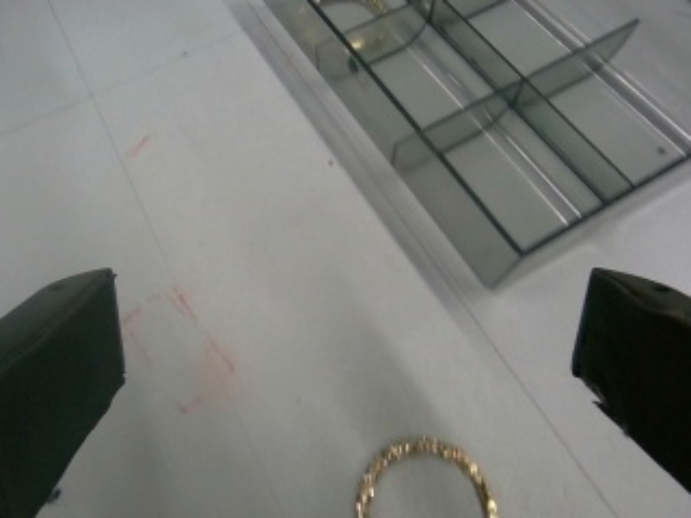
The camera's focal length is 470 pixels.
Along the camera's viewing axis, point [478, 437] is 16.2 cm out.
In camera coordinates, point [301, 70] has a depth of 22.2 cm.
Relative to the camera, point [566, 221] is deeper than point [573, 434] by 3.0 cm.
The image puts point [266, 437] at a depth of 16.0 cm.
